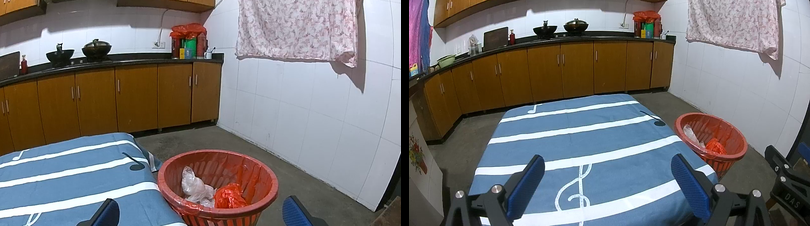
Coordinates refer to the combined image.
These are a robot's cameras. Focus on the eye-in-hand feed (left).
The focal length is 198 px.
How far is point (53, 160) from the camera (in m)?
0.462
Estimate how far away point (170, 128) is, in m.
2.254
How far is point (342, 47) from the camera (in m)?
0.906
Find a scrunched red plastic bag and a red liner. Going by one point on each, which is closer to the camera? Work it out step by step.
Scrunched red plastic bag: at (229, 195), depth ≈ 44.0 cm
Red liner: at (244, 172), depth ≈ 56.5 cm
Compare the depths: 44.0 < 56.5
Closer: scrunched red plastic bag
